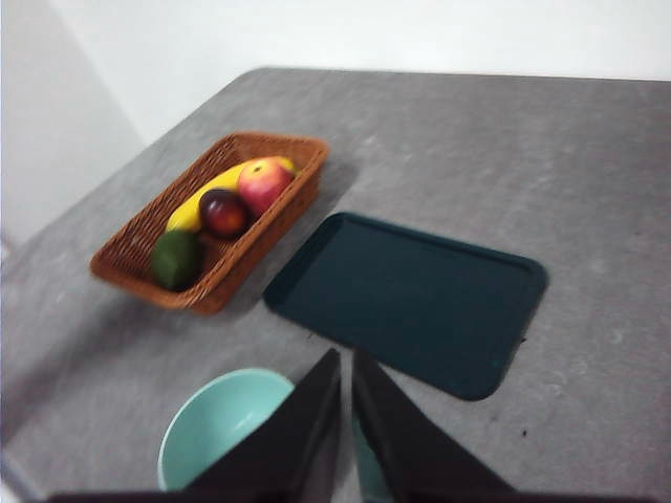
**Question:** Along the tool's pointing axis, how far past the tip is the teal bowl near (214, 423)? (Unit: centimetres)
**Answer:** 22.4

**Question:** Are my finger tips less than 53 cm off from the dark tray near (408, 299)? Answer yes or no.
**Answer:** yes

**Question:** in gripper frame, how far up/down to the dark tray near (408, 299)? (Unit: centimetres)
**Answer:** down by 14.8

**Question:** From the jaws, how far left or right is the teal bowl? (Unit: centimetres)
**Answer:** left by 11.2

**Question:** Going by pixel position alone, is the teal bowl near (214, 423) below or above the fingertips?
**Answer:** below

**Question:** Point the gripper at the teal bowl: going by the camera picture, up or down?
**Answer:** down

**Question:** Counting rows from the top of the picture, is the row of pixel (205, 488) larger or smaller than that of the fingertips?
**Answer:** larger

